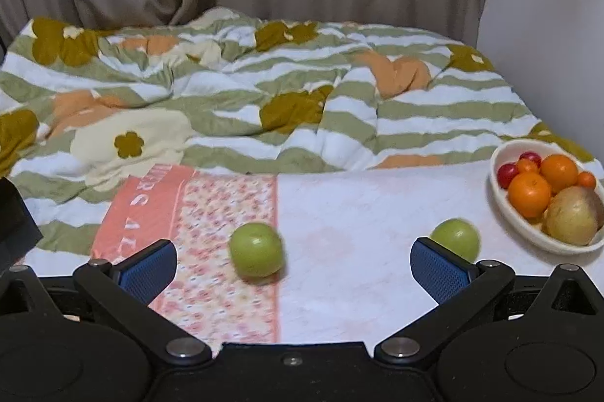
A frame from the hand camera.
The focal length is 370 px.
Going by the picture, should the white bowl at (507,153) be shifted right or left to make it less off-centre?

left

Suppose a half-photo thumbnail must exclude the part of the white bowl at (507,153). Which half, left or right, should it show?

left

